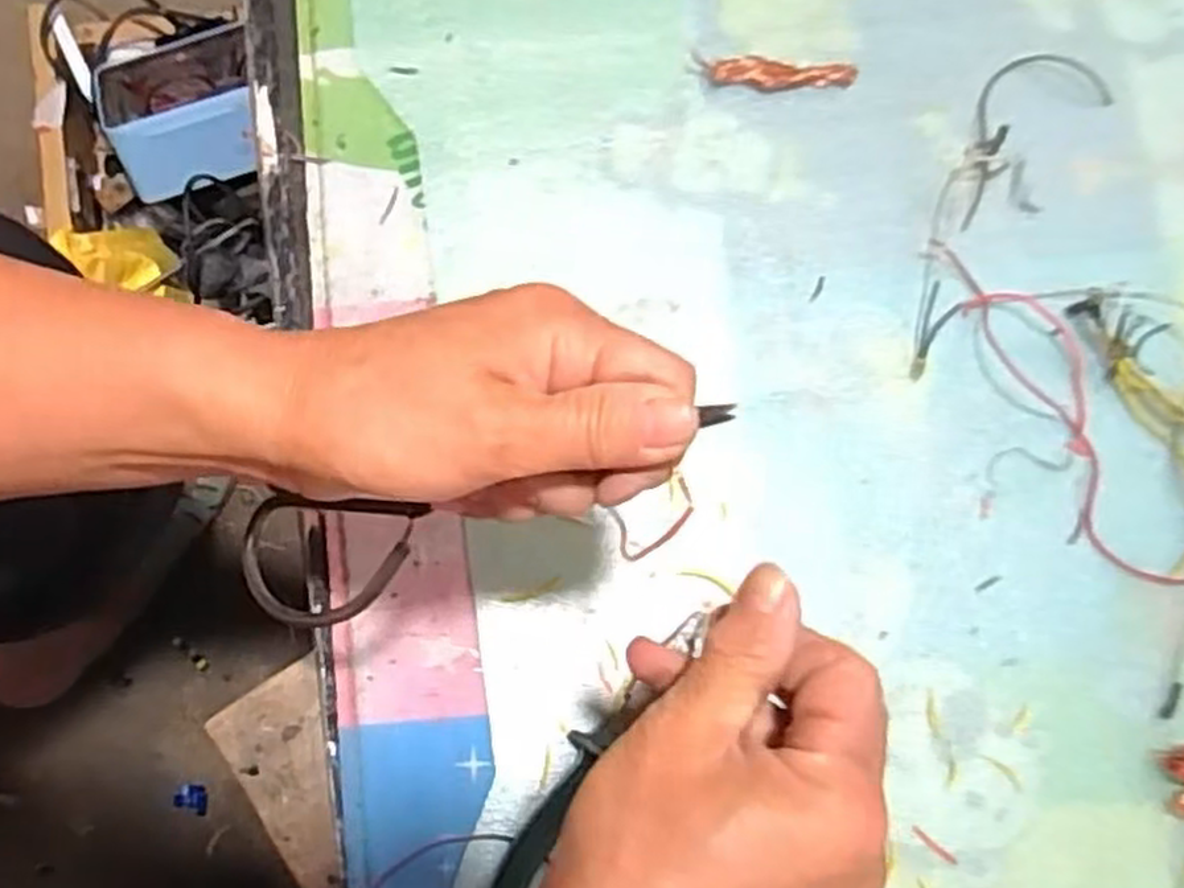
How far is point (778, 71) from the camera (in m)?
0.498
